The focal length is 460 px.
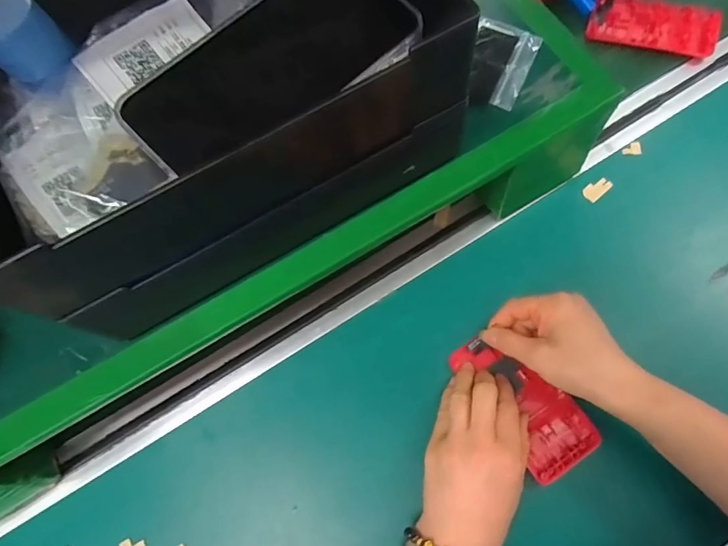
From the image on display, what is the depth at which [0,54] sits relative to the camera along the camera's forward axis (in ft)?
0.850

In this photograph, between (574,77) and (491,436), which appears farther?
(574,77)

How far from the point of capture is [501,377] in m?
0.349

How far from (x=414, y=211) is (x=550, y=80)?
0.453 ft

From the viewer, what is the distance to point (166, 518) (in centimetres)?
35.6

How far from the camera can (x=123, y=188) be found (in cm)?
24.4

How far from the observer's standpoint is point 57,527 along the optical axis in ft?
1.210

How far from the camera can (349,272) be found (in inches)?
16.25

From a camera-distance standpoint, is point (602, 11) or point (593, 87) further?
point (602, 11)

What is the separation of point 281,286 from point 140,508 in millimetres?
215

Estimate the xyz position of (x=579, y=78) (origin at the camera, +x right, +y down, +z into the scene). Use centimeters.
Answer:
(15.9, -14.0, 32.9)

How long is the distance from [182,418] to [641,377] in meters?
0.348

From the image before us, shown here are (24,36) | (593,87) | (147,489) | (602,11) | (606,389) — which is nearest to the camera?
(24,36)

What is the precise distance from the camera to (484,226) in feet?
1.348

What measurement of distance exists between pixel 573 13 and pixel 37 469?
24.79 inches

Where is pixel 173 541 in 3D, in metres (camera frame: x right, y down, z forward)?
(-0.146, 0.210, 0.353)

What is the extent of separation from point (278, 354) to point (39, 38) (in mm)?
252

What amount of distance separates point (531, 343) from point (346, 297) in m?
0.165

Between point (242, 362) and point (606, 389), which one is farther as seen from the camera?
point (242, 362)

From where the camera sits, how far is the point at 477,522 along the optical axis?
0.928 feet

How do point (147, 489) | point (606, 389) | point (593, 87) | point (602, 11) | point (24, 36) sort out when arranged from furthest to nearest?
point (602, 11) → point (147, 489) → point (593, 87) → point (606, 389) → point (24, 36)

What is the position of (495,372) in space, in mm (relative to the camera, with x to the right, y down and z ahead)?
(110, 83, 359)

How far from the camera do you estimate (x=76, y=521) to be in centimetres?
36.6
